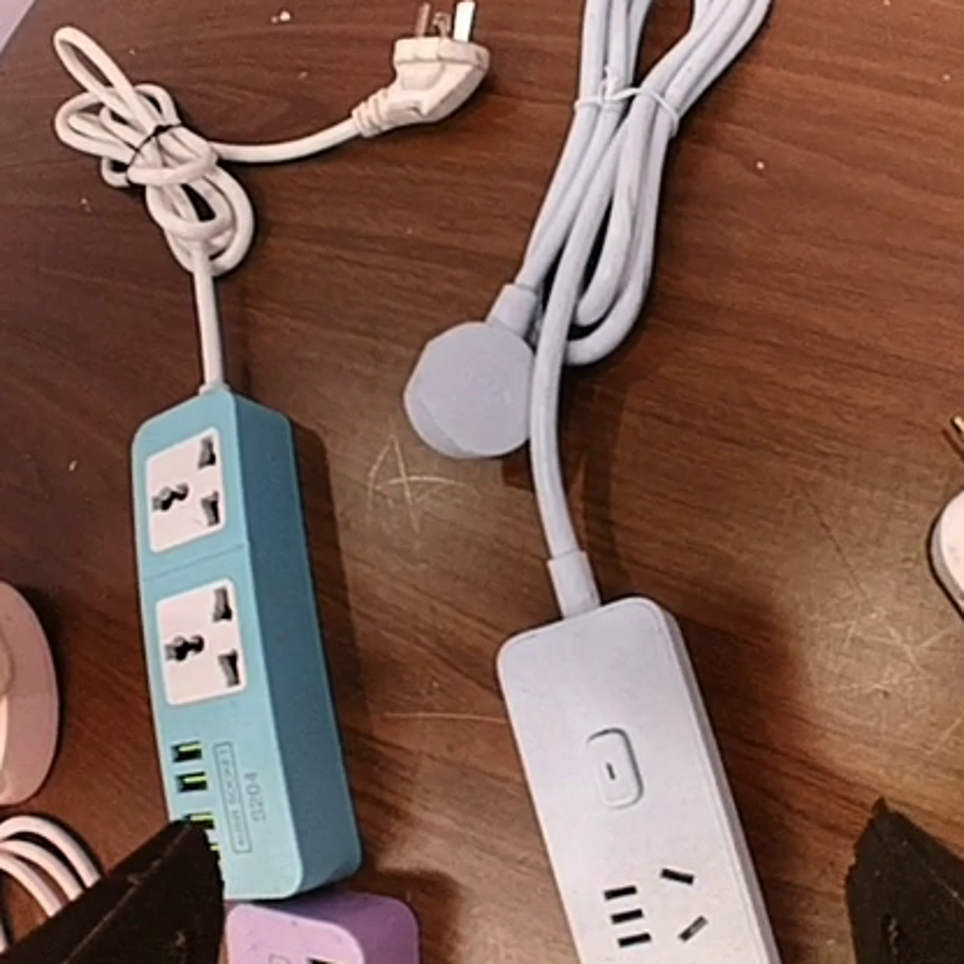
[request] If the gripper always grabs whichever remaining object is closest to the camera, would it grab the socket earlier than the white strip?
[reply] no
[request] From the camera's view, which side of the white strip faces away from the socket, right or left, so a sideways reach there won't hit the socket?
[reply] right
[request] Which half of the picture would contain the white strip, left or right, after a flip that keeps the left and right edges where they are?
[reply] right
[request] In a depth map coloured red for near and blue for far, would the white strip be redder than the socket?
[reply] yes
